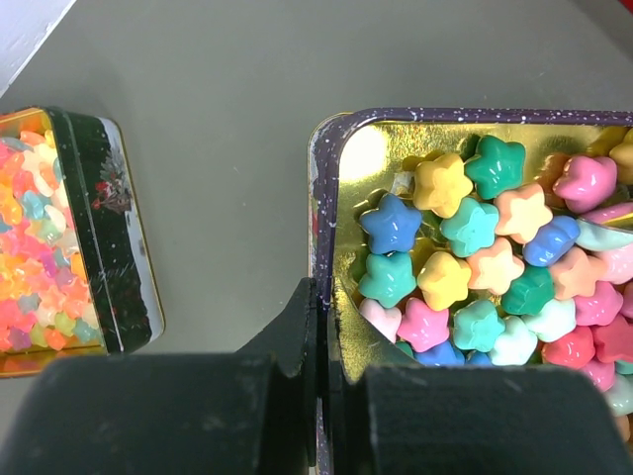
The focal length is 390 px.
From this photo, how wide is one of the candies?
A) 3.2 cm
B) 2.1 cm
B)

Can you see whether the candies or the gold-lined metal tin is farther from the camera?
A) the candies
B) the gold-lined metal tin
A)

